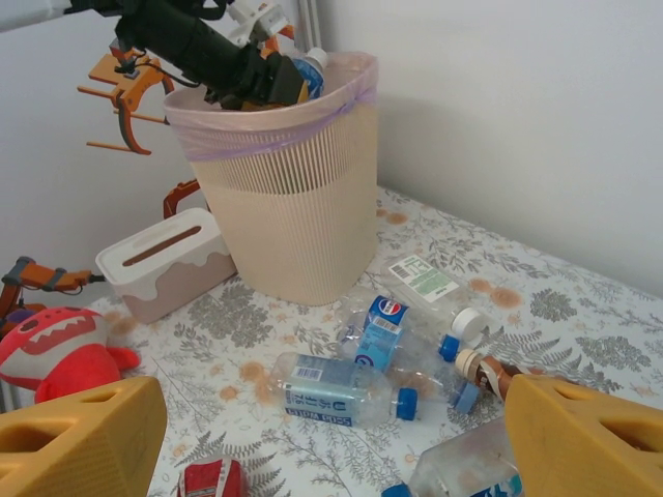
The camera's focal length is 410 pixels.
the depth at the surface at [595, 100]?
[A] 229.7 cm
[B] 87.0 cm
[C] 141.4 cm
[D] 53.6 cm
D
Check if the surface at [277, 335] is closer to camera than the surface at [290, 368].
[A] Yes
[B] No
B
Is the surface at [93, 230] in front of the surface at [586, 313], as seen from the camera?
[A] Yes
[B] No
B
Check whether the distance from the camera to the surface at [55, 342] is below 100 cm.
[A] No
[B] Yes
B
